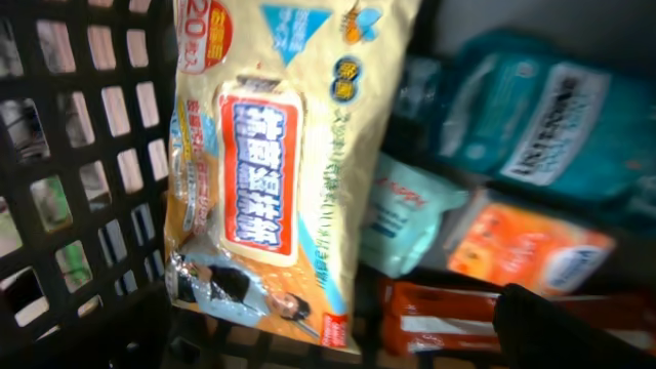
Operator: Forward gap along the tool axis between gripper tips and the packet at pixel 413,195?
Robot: 97 millimetres
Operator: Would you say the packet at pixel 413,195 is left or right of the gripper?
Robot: Right
